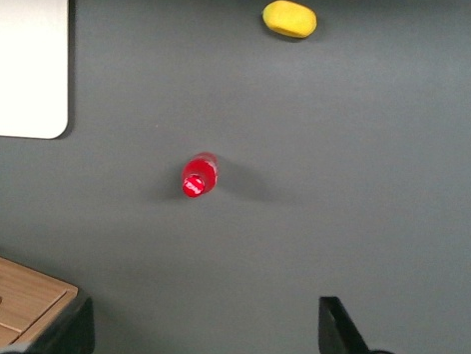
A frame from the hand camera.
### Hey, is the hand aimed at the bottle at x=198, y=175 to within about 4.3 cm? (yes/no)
Yes

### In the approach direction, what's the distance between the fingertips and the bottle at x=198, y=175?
Looks like 35.0 cm.

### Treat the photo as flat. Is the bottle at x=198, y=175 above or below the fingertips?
In the photo, the bottle at x=198, y=175 is above the fingertips.

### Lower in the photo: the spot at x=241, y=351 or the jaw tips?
In the photo, the spot at x=241, y=351 appears lower than the jaw tips.

